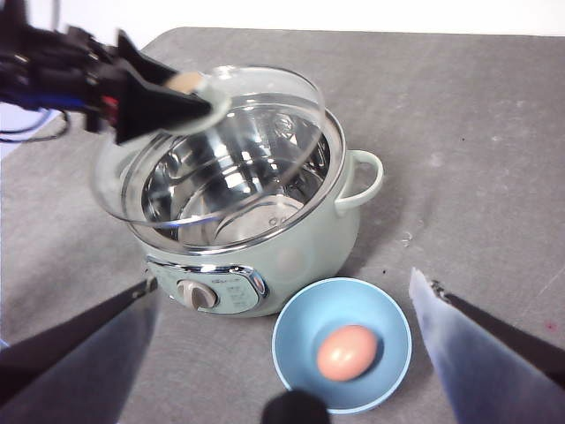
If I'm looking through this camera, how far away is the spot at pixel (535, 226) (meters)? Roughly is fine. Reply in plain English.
0.44 m.

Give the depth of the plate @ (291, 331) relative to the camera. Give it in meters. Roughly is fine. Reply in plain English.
About 0.38 m from the camera.

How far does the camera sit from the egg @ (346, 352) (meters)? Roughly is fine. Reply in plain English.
The depth is 0.35 m.

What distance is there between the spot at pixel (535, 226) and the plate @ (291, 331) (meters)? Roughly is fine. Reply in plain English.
Around 0.29 m.

